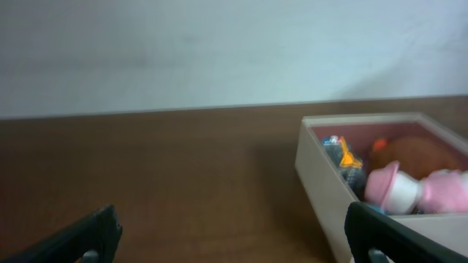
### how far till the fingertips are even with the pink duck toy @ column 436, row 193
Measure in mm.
Along where the gripper points, the separation between its tips and the pink duck toy @ column 436, row 193 is 122 mm.

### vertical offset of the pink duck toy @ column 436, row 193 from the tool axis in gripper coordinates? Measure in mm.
In the gripper frame, the vertical correction needed to align with the pink duck toy @ column 436, row 193 is 94 mm down.

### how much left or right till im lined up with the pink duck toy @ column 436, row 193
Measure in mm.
Relative to the jaws, the side-to-side position of the pink duck toy @ column 436, row 193 is 211 mm right.

